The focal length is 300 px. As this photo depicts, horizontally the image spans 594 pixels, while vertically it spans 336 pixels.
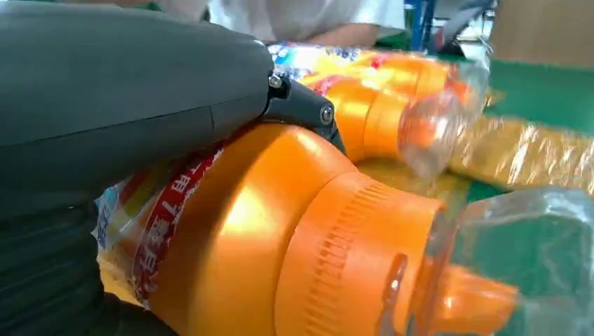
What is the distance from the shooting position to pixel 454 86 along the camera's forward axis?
288 millimetres

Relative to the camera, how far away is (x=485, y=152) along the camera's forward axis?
268mm

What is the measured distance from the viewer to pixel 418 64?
0.302m

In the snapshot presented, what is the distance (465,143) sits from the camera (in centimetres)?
28.1
